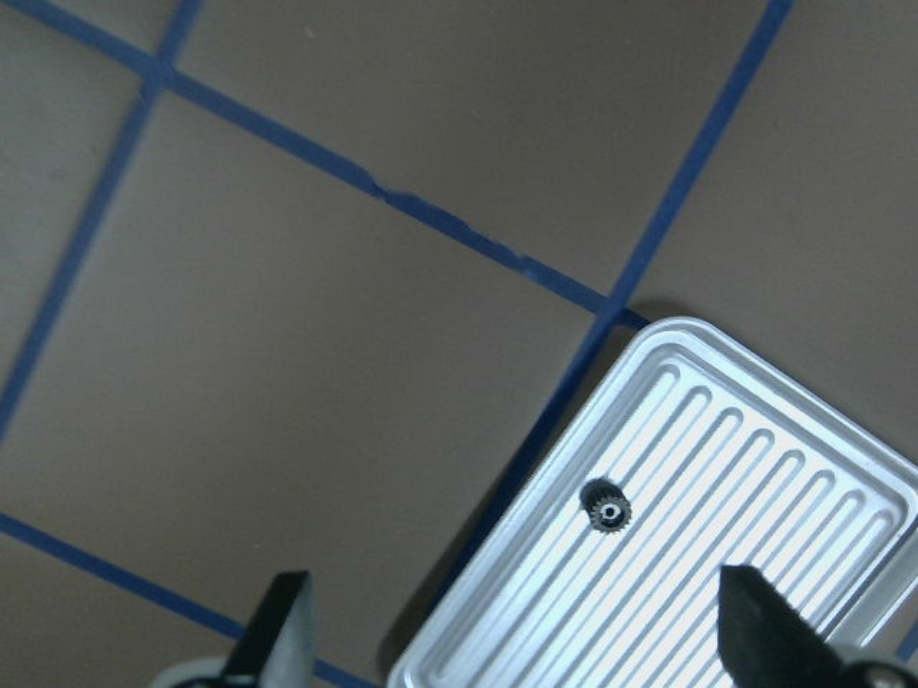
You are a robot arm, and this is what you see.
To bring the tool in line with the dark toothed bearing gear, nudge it right.
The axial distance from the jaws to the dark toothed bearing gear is 7.1 inches.
